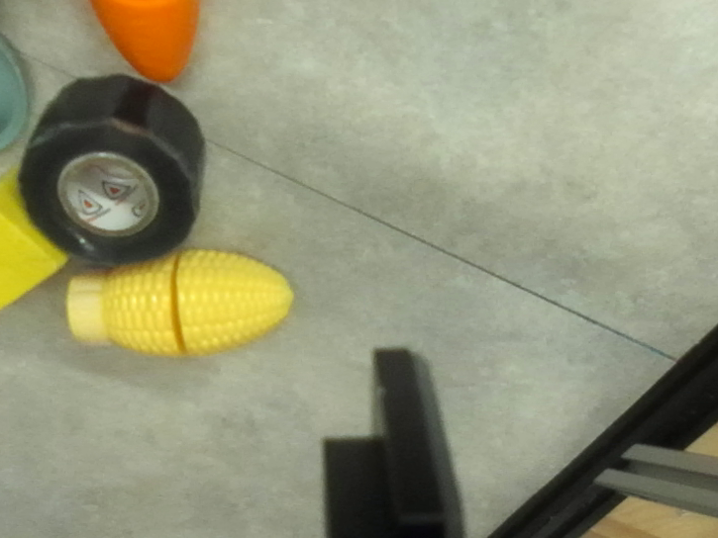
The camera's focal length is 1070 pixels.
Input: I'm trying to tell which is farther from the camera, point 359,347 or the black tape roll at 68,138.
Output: point 359,347
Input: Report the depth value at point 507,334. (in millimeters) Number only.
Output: 416
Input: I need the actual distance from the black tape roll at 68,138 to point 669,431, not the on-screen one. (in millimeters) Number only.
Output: 258
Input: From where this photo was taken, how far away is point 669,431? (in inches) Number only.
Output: 16.8
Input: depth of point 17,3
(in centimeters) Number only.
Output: 33.3
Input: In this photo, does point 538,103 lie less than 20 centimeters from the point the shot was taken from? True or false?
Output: false
